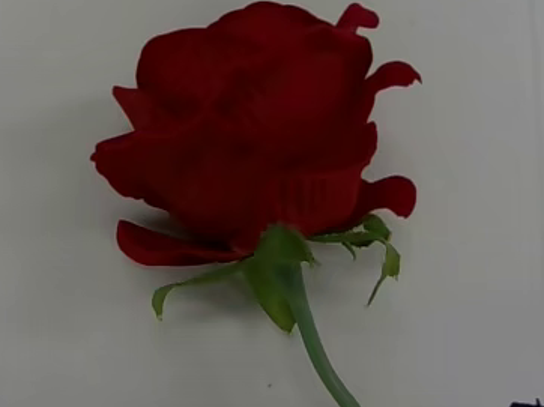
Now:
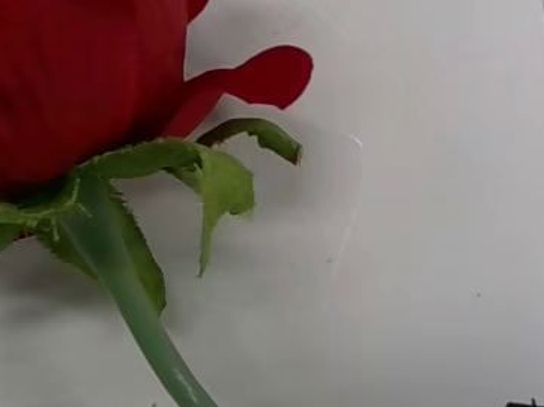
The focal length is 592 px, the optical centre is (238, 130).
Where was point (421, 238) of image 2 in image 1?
[445, 301]
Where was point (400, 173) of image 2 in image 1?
[437, 256]
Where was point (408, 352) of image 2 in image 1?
[427, 374]
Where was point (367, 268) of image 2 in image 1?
[409, 315]
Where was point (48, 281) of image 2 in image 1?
[213, 293]
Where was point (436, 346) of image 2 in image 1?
[445, 373]
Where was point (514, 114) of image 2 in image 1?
[512, 229]
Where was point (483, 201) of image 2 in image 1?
[485, 283]
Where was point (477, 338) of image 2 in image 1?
[470, 372]
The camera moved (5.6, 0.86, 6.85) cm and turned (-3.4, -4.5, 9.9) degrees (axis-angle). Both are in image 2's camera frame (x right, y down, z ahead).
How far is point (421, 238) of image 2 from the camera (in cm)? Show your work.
Match in image 1: (445, 301)
Lens distortion: small
Without the rotation = (445, 301) rotated by (3.4, 4.5, -9.9) degrees = (519, 226)
Shift in x = 519 - 421 = 98 px
Pixels from centre = 519 - 238 = 281 px
Depth = (focal length * move right - pixels from centre * move ahead) / shift = (592 * 5.6 - 281 * 6.85) / 98 = (3315.2 - 1924.85) / 98 = 1390.35 / 98 = 14.2 cm
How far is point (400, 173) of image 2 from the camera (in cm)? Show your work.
Match in image 1: (437, 256)
Lens distortion: small
Without the rotation = (437, 256) rotated by (3.4, 4.5, -9.9) degrees = (504, 182)
Shift in x = 504 - 400 = 104 px
Pixels from centre = 504 - 238 = 266 px
Depth = (focal length * move right - pixels from centre * move ahead) / shift = (592 * 5.6 - 266 * 6.85) / 104 = (3315.2 - 1822.1) / 104 = 1493.1 / 104 = 14.4 cm
